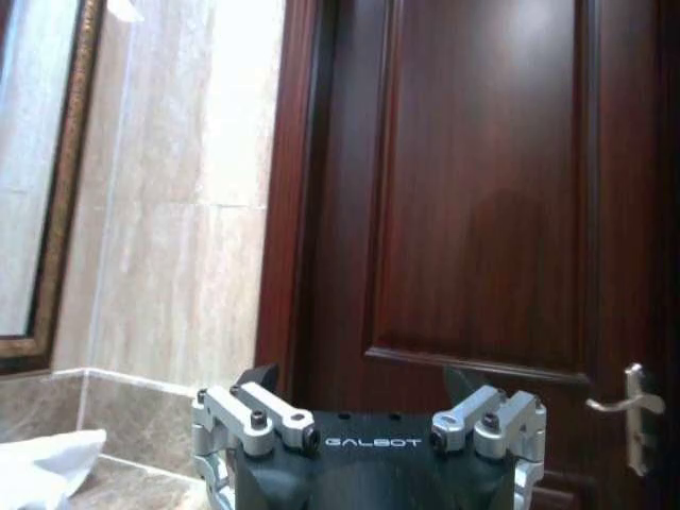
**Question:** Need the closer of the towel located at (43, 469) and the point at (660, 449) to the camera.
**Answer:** The towel located at (43, 469).

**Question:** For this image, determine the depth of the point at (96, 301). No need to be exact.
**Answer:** 744 mm.

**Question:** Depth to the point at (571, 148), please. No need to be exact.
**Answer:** 703 mm.

